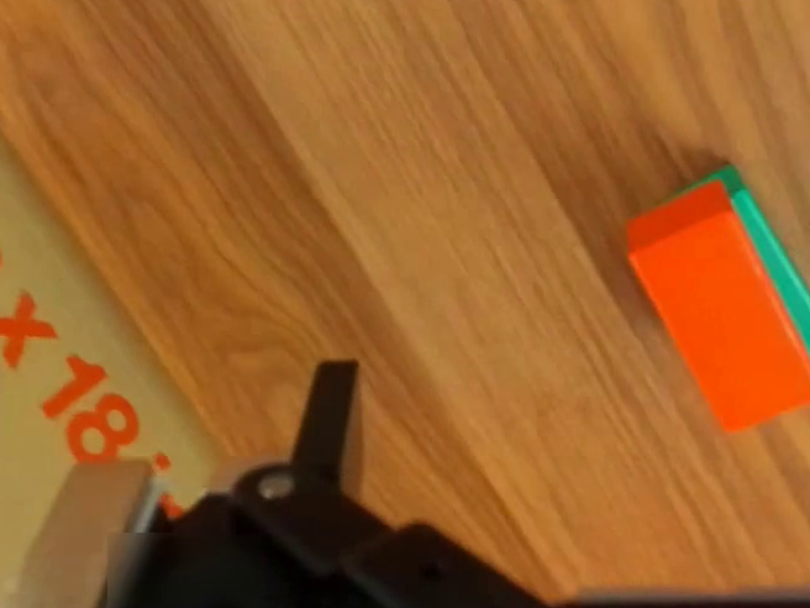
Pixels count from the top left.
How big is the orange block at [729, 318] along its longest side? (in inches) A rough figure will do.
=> 3
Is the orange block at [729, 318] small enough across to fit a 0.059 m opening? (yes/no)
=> Yes
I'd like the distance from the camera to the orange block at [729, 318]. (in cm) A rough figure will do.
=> 27
